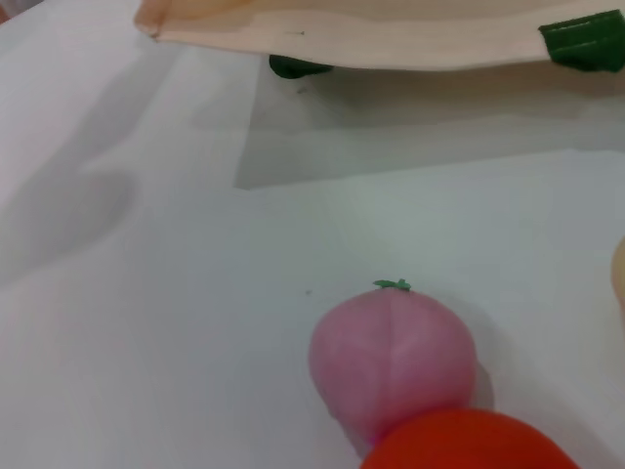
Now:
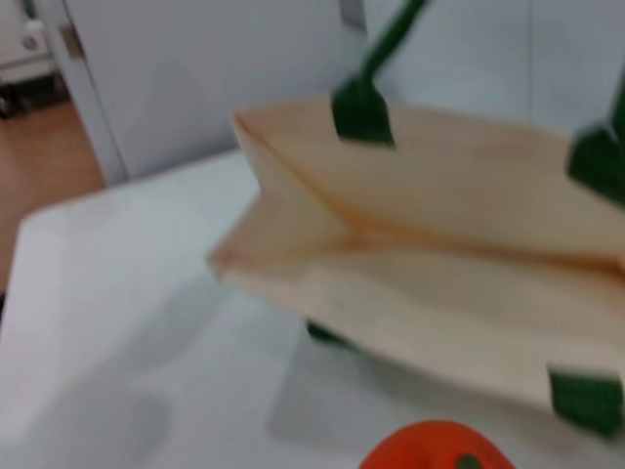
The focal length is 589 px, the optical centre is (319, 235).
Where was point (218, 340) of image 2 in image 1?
[170, 108]
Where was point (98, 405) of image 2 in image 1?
[57, 192]
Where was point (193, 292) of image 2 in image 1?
[133, 74]
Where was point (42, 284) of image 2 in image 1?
out of view
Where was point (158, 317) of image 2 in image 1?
[100, 104]
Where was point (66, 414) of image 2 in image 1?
[26, 207]
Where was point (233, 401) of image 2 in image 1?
[199, 153]
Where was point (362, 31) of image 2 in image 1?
out of view
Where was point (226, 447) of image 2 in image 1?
[200, 193]
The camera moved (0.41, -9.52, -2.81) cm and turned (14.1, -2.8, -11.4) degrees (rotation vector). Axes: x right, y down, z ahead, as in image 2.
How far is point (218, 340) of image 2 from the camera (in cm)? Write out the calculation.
Match in image 1: (170, 108)
Lens distortion: small
Corrected for the turn = (170, 108) rotated by (-14.1, 2.8, 11.4) degrees = (217, 232)
Parallax in y = 232 - 340 = -108 px
Pixels from centre = 232 - 235 = -3 px
Depth = (focal length * move down - pixels from centre * move ahead) / parallax = (589 * (-9.52) - (-3) * (-2.81)) / (-108) = (-5607.28 - 8.43) / (-108) = -5615.71 / (-108) = 52.0 cm
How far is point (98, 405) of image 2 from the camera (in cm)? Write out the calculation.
Match in image 1: (57, 192)
Lens distortion: small
Corrected for the turn = (57, 192) rotated by (-14.1, 2.8, 11.4) degrees = (89, 289)
Parallax in y = 289 - 405 = -116 px
Pixels from centre = 289 - 235 = 54 px
Depth = (focal length * move down - pixels from centre * move ahead) / parallax = (589 * (-9.52) - 54 * (-2.81)) / (-116) = (-5607.28 - (-151.74)) / (-116) = -5455.54 / (-116) = 47.0 cm
